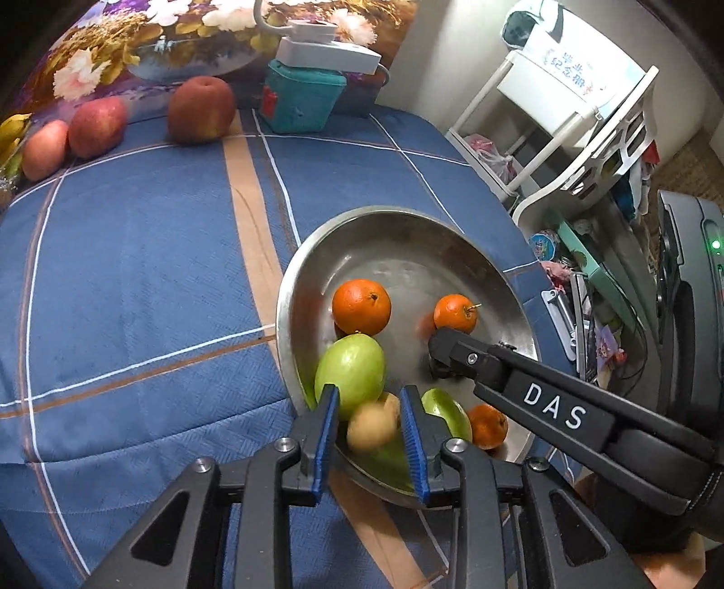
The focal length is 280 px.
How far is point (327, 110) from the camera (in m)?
0.259
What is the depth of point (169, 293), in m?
0.144
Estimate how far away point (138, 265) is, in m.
0.139
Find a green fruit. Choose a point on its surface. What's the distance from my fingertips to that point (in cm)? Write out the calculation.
Where the fingertips would meet: pixel (365, 390), depth: about 13.1 cm
Green fruit: pixel (353, 364), depth: about 14.6 cm
Ahead = object depth - fingertip depth = 14.6 - 13.1 = 1.5 cm
Right of the fingertips: about -0.7 cm
Down from the fingertips: about -1.0 cm
Distance = sqrt(ahead^2 + right^2 + down^2) = sqrt(1.5^2 + (-0.7)^2 + (-1.0)^2) = 1.9 cm
